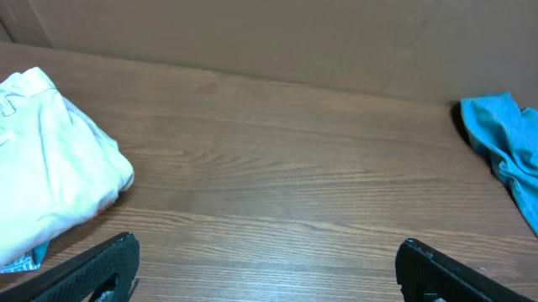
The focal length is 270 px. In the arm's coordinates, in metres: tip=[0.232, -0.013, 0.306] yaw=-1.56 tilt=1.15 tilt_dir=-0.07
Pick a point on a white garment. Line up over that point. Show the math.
White garment: pixel (65, 170)
Where the gripper would land: below the image
Offset right in the image: about -0.214 m
Offset up in the image: about 0.157 m
Image right, in the arm's axes = (cos(yaw), sin(yaw)) = (cos(-1.56), sin(-1.56)) = (0.011, -1.000)
Image up, in the arm's axes = (-sin(yaw), cos(yaw)) = (1.000, 0.011)
Move = offset right * image right + offset up * image up = -0.214 * (0.011, -1.000) + 0.157 * (1.000, 0.011) = (0.155, 0.216) m
Target = tip + move = (0.232, -0.013) + (0.155, 0.216) = (0.387, 0.203) m
Length of the move = sqrt(0.155^2 + 0.216^2) = 0.266 m
Lined up before the move (within 0.02 m)? 0.266 >= 0.02, so no
